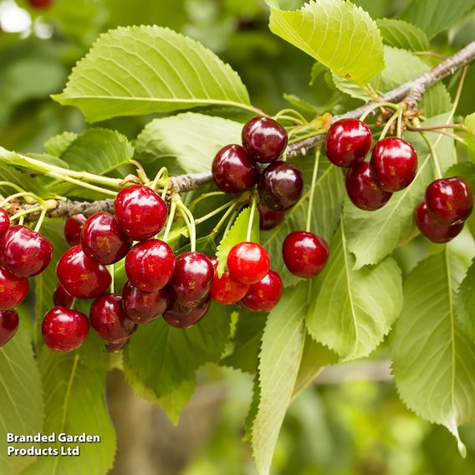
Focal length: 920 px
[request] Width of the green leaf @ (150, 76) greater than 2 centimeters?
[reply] Yep.
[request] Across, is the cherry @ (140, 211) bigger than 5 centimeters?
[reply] Nope.
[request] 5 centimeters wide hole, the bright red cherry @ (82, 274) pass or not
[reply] Yep.
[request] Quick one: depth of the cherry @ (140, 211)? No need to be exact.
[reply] Roughly 37 centimeters.
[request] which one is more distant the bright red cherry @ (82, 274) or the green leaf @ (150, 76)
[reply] The green leaf.
